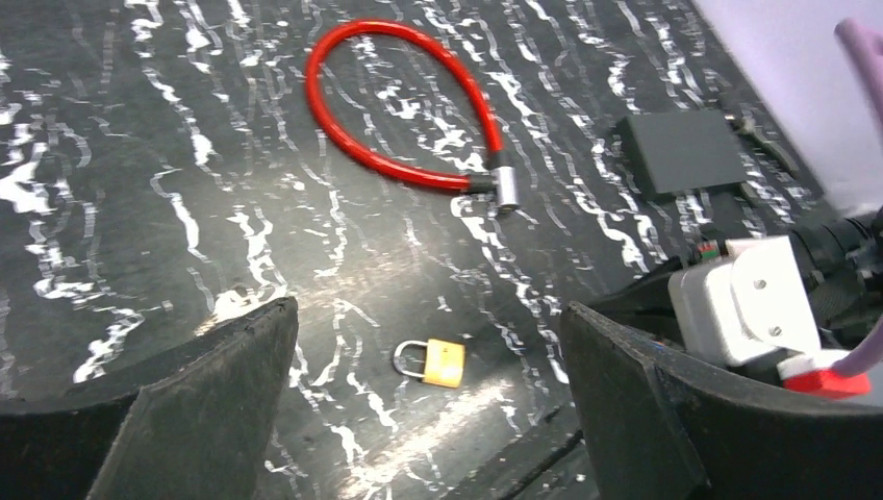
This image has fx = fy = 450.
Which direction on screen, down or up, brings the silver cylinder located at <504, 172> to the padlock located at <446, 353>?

down

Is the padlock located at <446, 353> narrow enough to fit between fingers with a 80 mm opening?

yes

